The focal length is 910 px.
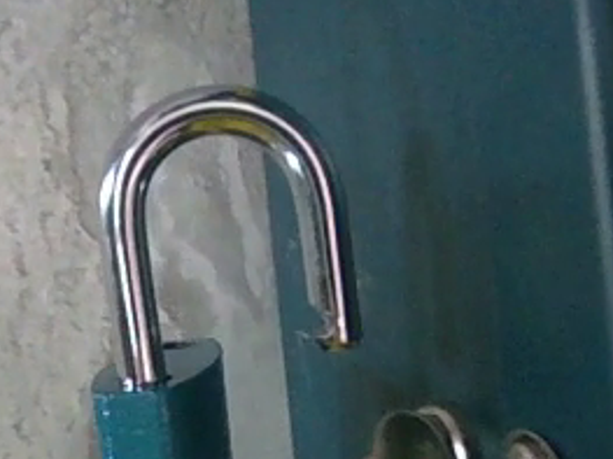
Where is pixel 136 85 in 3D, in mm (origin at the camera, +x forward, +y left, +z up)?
(125, 23, 20)

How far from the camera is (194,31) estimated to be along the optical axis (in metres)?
0.13

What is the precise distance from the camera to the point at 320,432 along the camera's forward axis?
0.372ft

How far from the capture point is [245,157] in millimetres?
129

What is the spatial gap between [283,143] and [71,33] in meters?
0.06

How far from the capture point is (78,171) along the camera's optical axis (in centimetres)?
12.1

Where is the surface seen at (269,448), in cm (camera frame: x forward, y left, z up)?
(12.4, 0.5, -3.0)

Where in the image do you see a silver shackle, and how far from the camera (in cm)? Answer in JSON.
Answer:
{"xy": [224, 175], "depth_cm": 12.8}

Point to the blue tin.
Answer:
(458, 94)

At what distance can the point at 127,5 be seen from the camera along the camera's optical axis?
12.6 centimetres

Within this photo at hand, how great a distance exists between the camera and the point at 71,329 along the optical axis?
0.385 ft

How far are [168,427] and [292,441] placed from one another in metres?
0.05

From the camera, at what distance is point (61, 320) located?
117mm

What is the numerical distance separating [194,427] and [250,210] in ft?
0.18

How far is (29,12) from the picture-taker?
12.2 cm

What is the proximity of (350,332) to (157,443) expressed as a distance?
21mm
